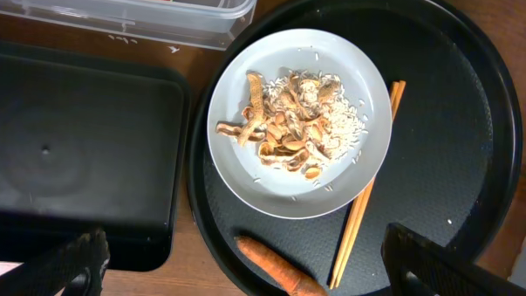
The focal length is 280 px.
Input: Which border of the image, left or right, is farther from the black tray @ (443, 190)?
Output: left
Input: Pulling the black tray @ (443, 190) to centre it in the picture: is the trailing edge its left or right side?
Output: right
